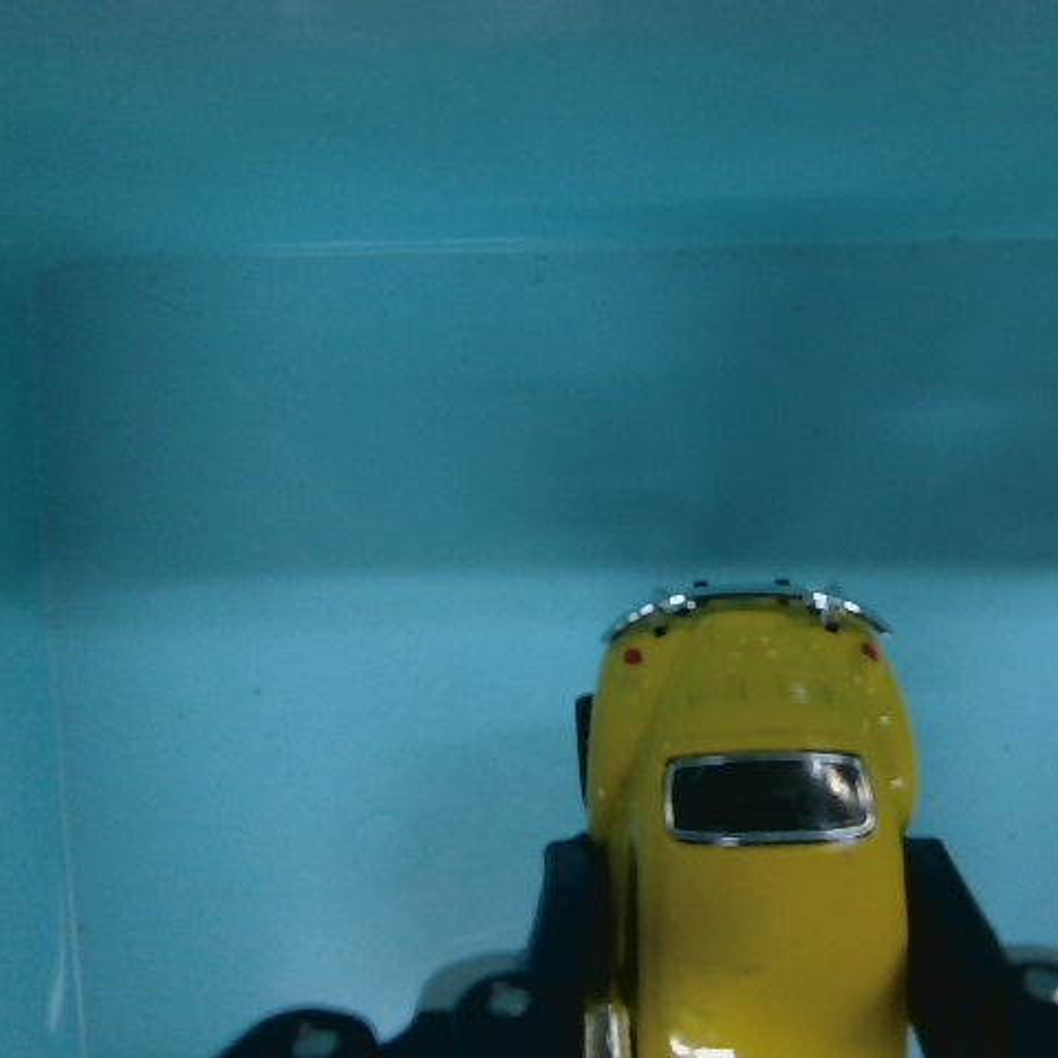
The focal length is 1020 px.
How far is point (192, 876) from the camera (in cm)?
19.6
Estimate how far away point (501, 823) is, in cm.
19.3
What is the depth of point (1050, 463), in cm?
18.5
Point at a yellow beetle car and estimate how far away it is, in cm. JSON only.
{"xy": [746, 754], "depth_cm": 13.4}
